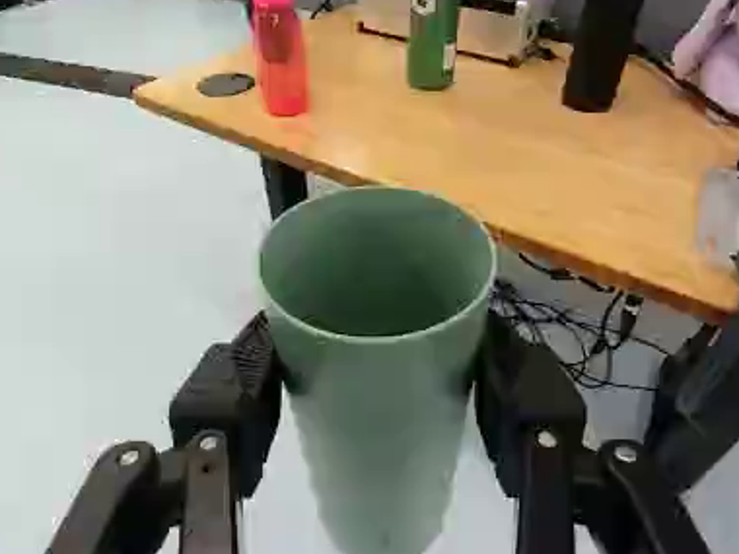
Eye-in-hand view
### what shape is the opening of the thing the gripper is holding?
its opening is round.

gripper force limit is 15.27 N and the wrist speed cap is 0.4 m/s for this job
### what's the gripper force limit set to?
the gripper force limit is 15.27 N.

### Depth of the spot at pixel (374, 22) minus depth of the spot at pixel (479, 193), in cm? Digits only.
35.6

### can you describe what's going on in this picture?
a black two-fingered gripper is holding a pale green cup over a pale floor. behind it is a wooden table with a few upright containers on top, and some dark cables are tangled underneath.

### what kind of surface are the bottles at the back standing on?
they're standing on a light wooden tabletop.

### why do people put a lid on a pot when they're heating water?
a lid traps heat and steam, so the water boils faster.

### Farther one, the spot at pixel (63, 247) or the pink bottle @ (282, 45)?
spot at pixel (63, 247)

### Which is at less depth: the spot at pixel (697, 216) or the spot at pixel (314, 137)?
spot at pixel (697, 216)

